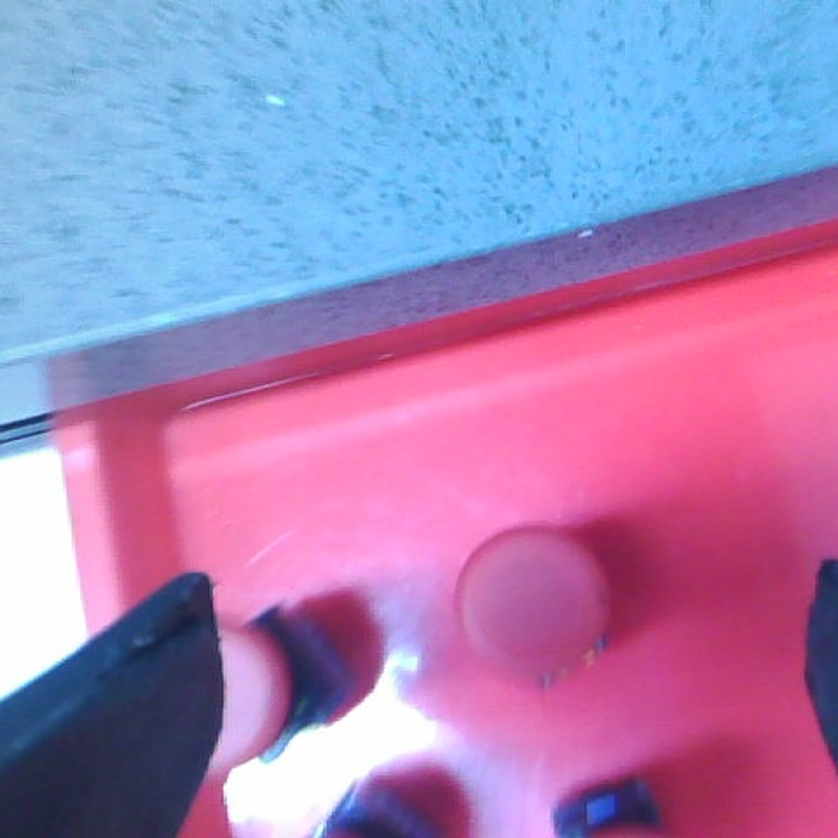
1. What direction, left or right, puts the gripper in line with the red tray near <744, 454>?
right
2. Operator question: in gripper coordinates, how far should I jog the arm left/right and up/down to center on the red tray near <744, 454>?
right: 0.075 m, down: 0.051 m
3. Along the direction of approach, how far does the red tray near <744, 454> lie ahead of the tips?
0.172 m
